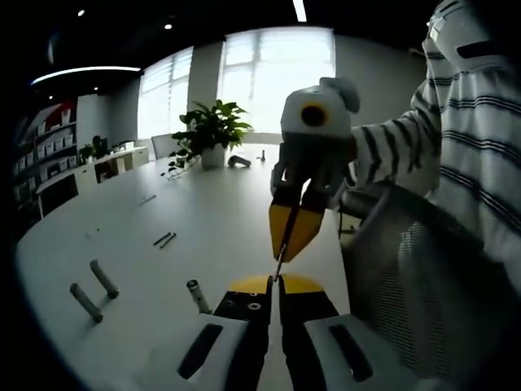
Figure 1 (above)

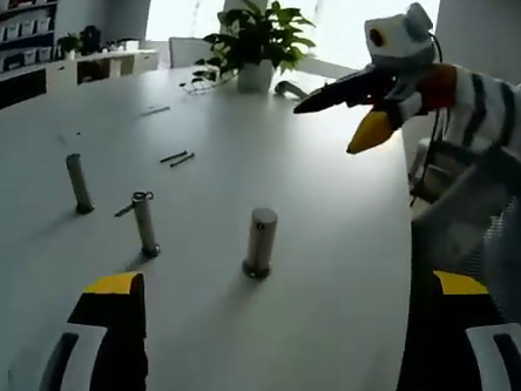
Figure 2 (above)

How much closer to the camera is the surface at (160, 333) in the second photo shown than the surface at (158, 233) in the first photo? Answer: 0.163 m
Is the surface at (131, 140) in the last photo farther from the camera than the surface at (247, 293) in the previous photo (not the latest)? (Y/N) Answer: Y
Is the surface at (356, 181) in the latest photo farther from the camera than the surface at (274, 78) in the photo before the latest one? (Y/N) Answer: N
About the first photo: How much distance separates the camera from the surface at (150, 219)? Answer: roughly 0.362 m
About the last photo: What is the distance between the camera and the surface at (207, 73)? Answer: roughly 0.730 m
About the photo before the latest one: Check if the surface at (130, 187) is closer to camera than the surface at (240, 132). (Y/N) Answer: Y
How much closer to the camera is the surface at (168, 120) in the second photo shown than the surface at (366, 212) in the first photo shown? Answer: 0.655 m
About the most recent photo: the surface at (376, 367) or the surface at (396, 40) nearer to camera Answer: the surface at (376, 367)
